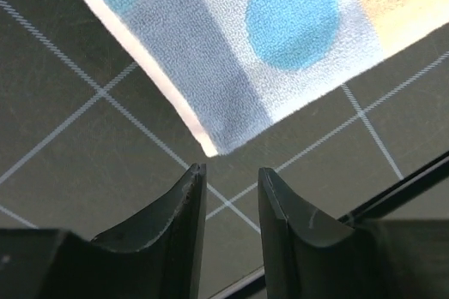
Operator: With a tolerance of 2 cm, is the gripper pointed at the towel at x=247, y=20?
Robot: No
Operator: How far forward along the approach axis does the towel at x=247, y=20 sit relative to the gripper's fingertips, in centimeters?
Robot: 5.3 cm
